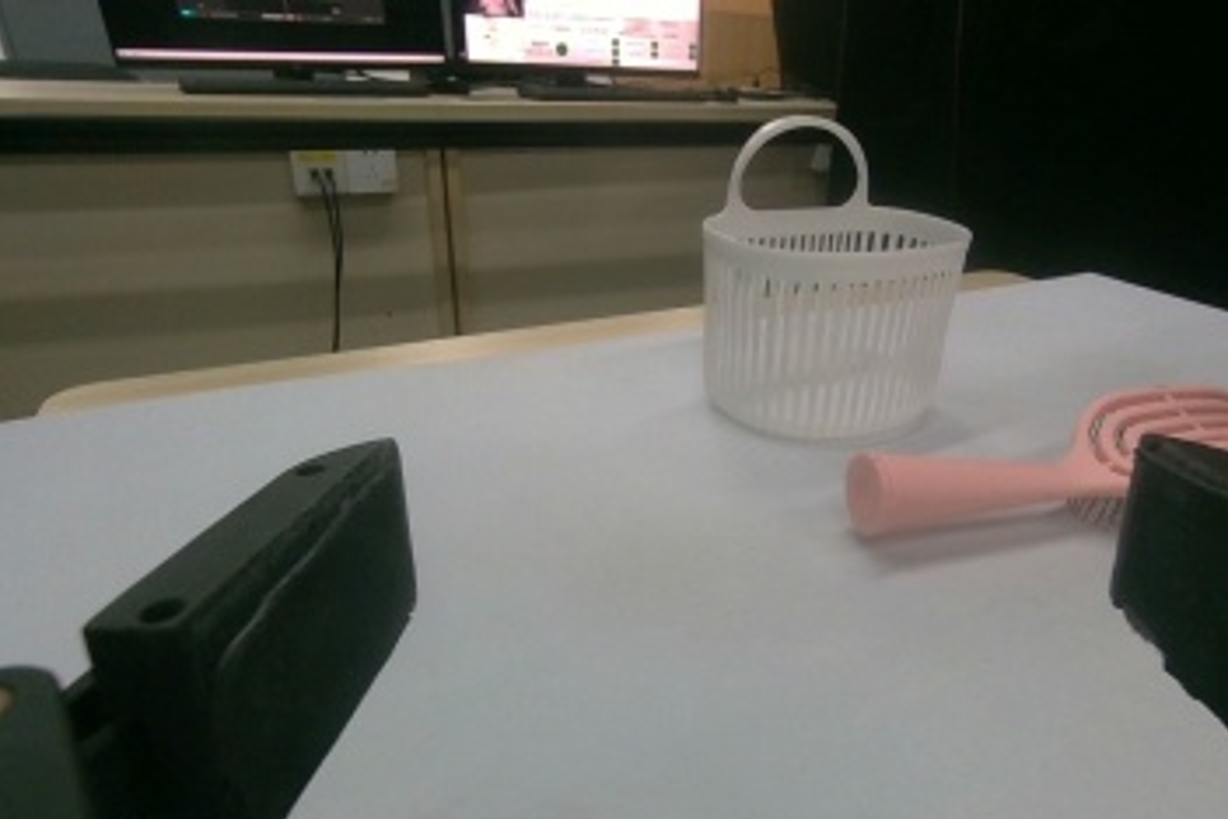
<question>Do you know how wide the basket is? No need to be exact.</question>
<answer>approx. 12 cm</answer>
